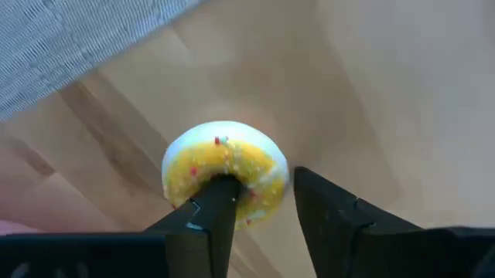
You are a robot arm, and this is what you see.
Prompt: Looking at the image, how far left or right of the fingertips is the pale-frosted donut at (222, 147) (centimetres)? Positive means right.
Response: -2.0

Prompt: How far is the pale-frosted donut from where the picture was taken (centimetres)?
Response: 9.2

